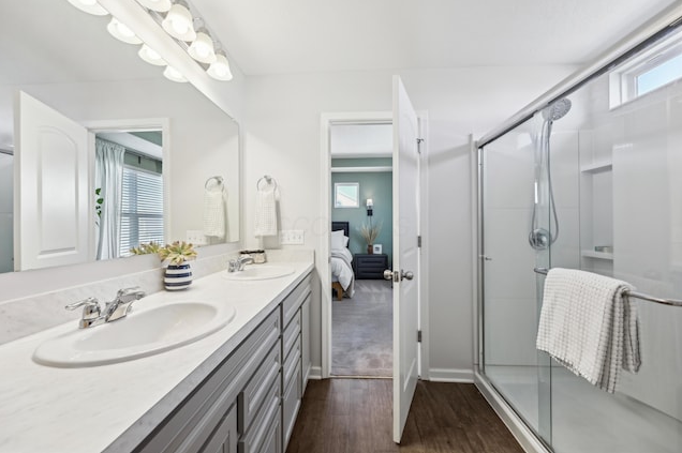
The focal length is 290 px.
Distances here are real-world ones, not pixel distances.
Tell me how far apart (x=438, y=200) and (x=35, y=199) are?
6.86ft

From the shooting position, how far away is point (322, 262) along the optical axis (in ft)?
7.29

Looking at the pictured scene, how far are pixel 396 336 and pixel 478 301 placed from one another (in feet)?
3.09

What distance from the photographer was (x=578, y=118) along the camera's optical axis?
58.7 inches

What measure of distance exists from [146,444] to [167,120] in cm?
137

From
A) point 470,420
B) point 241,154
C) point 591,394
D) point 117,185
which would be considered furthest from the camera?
point 241,154

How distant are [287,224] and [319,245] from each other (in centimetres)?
29

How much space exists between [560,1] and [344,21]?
3.76ft

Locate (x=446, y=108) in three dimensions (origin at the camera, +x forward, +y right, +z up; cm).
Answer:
(219, 79, 88)

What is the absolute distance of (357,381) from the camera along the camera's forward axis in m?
2.15

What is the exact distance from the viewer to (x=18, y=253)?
0.81 metres

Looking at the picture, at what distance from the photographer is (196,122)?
166cm

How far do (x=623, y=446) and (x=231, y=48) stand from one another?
3.02m

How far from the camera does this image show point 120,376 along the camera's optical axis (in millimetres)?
588

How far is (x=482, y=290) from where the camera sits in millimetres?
2122

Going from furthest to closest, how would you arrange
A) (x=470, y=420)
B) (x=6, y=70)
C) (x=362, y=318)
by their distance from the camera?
(x=362, y=318) > (x=470, y=420) > (x=6, y=70)

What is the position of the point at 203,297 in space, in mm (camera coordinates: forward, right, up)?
(1224, -573, -294)

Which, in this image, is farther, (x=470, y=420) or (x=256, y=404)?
(x=470, y=420)

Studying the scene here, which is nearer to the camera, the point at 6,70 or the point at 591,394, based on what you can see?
the point at 6,70

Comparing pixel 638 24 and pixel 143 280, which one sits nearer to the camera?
pixel 143 280

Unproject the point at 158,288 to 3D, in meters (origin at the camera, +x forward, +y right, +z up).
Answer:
(1.32, -0.82, -0.28)

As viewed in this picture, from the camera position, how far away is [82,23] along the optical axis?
1.05 m

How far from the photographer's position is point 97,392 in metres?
0.53
